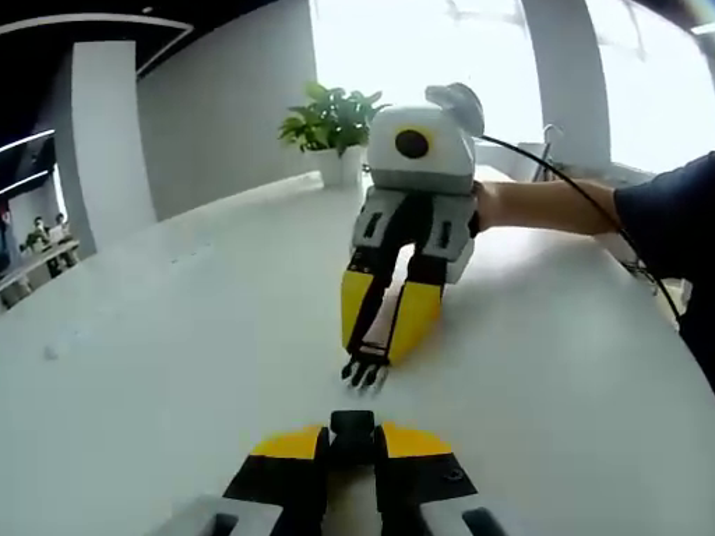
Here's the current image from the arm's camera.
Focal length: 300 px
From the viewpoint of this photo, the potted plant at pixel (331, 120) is 810 millimeters away.
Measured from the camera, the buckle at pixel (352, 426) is 113 millimeters away.
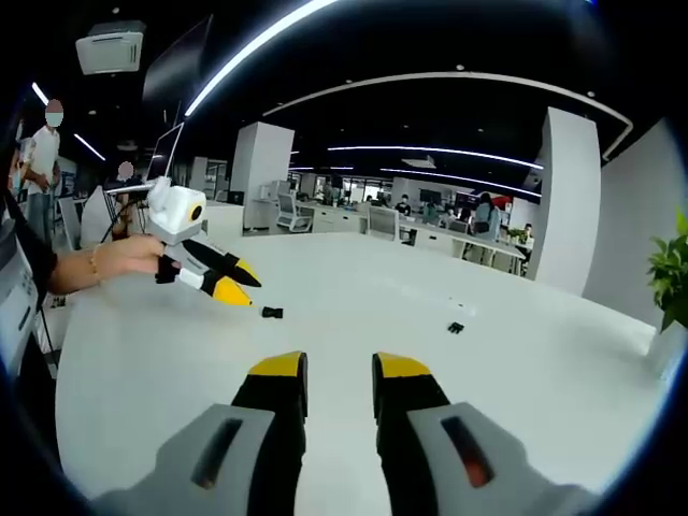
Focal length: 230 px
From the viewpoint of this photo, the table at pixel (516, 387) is 180 millimeters away.
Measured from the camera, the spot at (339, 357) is 237 millimeters away.
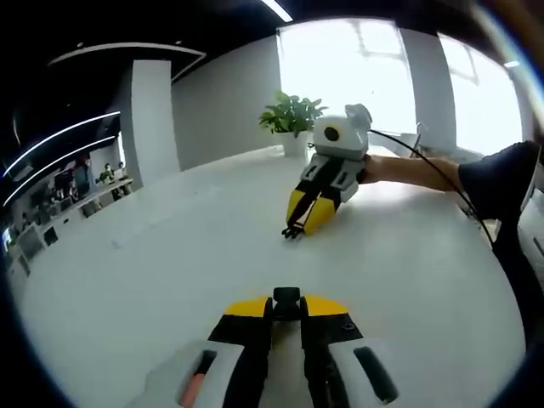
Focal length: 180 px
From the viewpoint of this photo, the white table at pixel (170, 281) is 162 millimeters away.
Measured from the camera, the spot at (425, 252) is 166 millimeters away.
